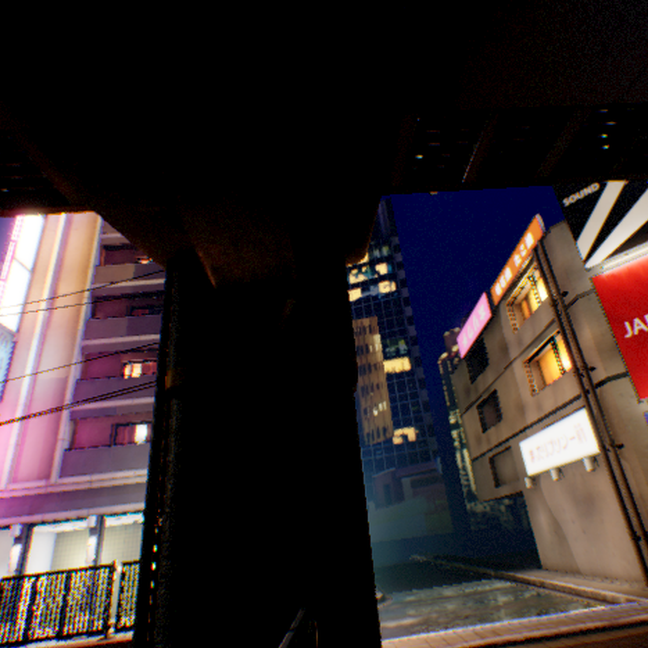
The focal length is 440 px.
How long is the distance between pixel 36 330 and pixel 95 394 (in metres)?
4.62

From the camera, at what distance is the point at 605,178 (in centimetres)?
1030

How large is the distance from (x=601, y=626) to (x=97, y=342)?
72.1 ft

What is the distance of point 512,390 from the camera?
67.9 ft

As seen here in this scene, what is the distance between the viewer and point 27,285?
23488mm

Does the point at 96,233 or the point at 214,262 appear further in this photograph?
the point at 96,233

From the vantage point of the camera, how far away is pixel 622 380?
13099mm

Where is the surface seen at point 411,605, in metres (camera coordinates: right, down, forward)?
(3.14, 9.91, 15.58)

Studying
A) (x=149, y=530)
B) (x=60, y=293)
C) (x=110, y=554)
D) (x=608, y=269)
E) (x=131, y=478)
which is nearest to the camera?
(x=149, y=530)

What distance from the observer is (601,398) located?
45.2 ft

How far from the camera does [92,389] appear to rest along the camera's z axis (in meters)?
21.3

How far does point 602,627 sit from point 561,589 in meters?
7.97

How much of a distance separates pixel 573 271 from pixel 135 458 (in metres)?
19.1

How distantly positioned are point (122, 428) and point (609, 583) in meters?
20.7

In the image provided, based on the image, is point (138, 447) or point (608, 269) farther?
point (138, 447)

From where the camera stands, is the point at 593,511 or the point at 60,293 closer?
the point at 593,511

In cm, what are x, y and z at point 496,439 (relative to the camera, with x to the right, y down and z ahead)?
(938, 622, 2340)

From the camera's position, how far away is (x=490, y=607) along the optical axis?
1331 cm

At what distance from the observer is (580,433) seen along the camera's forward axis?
14.8 m

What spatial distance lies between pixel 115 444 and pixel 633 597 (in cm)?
2064

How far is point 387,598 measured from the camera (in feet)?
58.8

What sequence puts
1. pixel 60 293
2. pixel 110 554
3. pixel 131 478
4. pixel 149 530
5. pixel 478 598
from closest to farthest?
pixel 149 530, pixel 478 598, pixel 131 478, pixel 60 293, pixel 110 554

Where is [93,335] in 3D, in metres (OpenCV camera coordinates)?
(-11.00, 0.51, 22.50)
